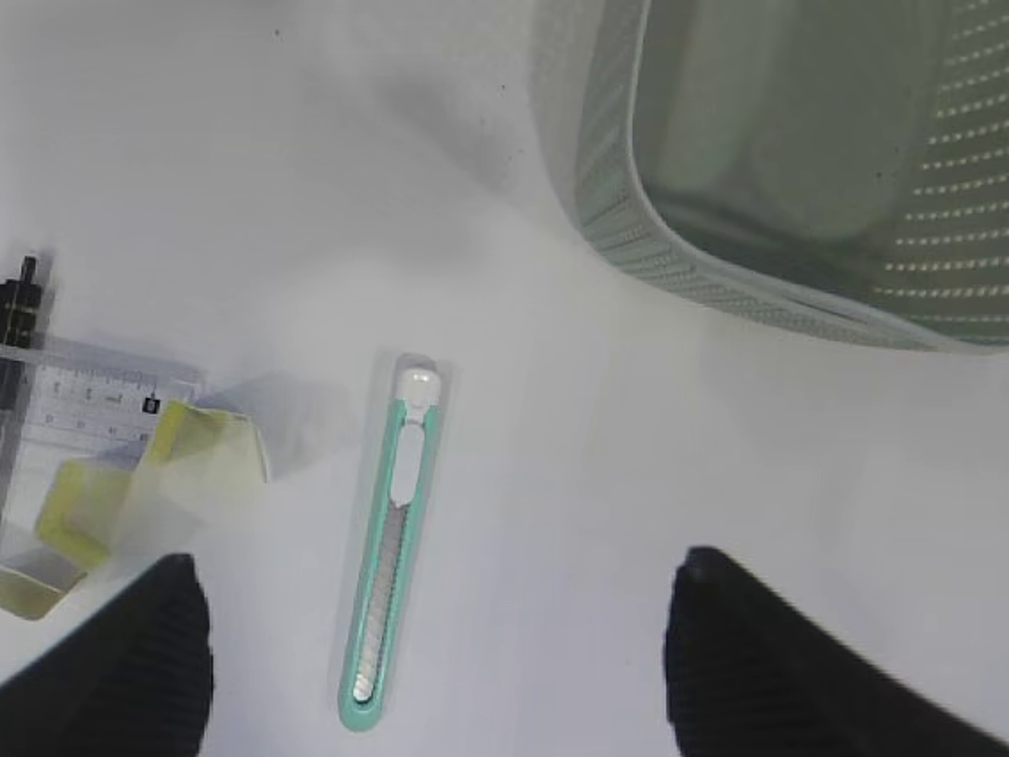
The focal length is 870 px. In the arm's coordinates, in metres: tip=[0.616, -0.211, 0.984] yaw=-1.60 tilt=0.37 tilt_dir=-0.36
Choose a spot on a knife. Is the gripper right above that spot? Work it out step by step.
Knife: pixel (389, 542)
Where the gripper would land: (355, 425)
Gap right in the image ≈ 0.011 m
Gap up in the image ≈ -0.041 m
Image right, in the arm's axes = (cos(yaw), sin(yaw)) = (cos(-1.60), sin(-1.60)) = (-0.029, -1.000)
Image up, in the arm's axes = (-sin(yaw), cos(yaw)) = (1.000, -0.029)
Move = gap right * image right + gap up * image up = 0.011 * (-0.029, -1.000) + (-0.041) * (1.000, -0.029) = (-0.041, -0.010) m
Goal = tip + move = (0.616, -0.211) + (-0.041, -0.010) = (0.575, -0.221) m
Distance to move = sqrt((-0.041)^2 + (-0.010)^2) = 0.042 m
Lined up (within 0.02 m)? 0.042 >= 0.02, so no
